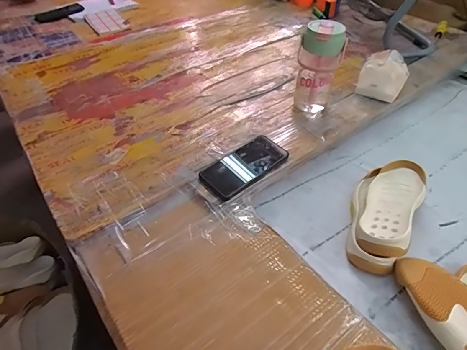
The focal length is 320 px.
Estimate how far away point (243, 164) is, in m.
0.584
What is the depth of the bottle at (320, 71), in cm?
69.8
